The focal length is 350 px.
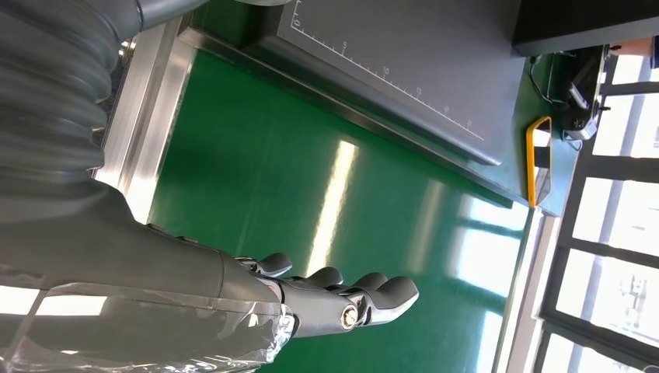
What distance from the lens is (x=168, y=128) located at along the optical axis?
0.287 metres

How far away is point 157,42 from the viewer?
274mm

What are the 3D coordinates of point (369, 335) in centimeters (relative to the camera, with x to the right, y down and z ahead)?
(5.4, 20.2, 46.9)

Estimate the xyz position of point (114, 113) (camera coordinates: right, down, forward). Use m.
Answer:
(-0.166, -0.055, 0.267)

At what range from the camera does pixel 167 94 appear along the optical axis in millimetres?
283

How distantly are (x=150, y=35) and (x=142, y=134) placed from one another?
7.8 cm

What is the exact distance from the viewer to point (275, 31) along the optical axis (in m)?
0.237

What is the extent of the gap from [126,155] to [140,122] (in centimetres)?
2.8

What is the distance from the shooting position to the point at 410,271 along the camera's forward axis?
19.45 inches

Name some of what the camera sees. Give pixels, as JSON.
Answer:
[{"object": "belt", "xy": [272, 171]}]

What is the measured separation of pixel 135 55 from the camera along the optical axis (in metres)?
0.267

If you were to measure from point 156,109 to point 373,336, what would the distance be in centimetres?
38.7

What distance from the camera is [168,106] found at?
0.933ft

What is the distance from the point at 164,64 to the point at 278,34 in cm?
10.6

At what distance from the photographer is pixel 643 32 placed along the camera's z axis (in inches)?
13.99
